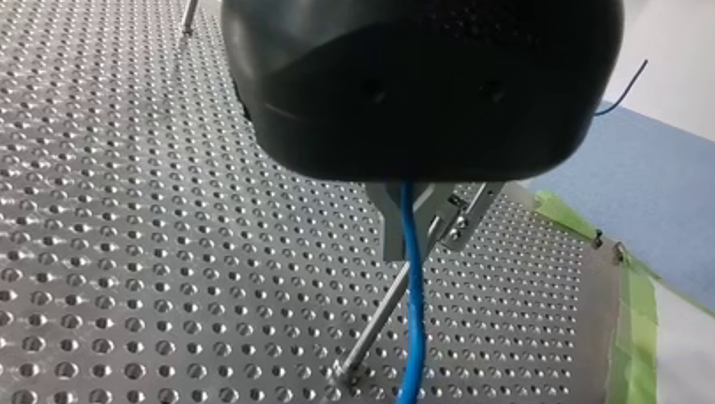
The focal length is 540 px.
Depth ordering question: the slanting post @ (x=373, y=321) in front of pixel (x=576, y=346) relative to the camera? Yep.
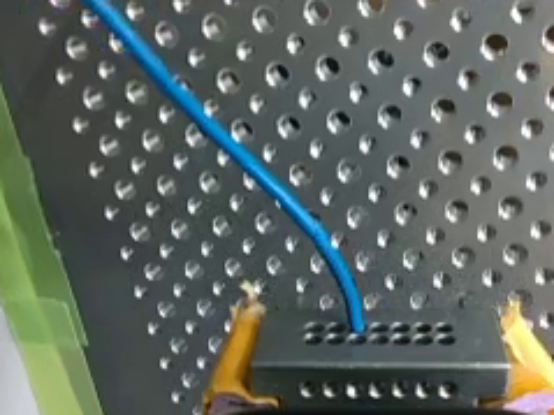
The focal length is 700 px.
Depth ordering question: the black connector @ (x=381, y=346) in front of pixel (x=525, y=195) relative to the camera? Yep.
